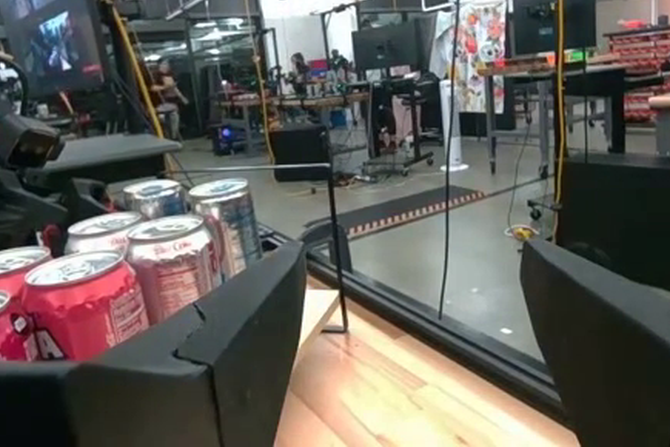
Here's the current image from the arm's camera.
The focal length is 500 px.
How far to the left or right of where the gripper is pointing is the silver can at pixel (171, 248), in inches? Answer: 6.0 in to the left, roughly.
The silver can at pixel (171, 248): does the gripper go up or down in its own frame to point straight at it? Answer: It's down in the gripper's frame.
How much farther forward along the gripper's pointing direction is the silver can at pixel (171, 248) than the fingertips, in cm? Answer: Around 21.4 cm forward.
